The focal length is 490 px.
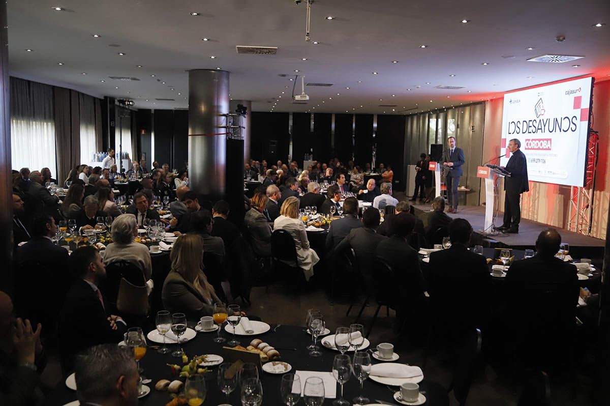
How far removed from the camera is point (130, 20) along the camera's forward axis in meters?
7.13

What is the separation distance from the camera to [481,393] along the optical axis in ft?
14.4

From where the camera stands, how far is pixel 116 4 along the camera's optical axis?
6246 millimetres

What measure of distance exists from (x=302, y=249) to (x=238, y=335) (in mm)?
3599

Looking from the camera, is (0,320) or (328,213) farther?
(328,213)

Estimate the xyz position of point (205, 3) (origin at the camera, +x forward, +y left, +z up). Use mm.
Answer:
(6086, 1229, 2448)

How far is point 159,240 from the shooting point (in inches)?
243

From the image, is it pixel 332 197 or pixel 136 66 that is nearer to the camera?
pixel 332 197

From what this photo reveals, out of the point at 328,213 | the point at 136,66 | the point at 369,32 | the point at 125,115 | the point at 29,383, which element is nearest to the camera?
the point at 29,383

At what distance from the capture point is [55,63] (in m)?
11.8

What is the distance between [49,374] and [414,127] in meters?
22.7

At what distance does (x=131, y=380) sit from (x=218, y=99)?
1059cm

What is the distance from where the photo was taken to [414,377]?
8.66 feet

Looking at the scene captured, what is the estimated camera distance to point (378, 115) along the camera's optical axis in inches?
1065

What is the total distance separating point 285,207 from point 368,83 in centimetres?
781

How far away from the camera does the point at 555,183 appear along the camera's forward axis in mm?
11547

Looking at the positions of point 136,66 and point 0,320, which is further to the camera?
point 136,66

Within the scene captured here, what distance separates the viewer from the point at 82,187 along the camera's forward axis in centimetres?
739

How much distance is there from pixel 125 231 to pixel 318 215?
170 inches

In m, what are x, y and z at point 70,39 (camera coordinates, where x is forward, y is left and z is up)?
(8.73, 4.14, 2.88)

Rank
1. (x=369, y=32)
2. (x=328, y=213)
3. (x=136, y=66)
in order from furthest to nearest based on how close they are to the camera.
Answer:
(x=136, y=66) → (x=328, y=213) → (x=369, y=32)

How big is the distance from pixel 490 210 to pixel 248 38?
20.6 ft

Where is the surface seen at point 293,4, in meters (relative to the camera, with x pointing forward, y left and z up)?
(5.97, 0.14, 2.39)
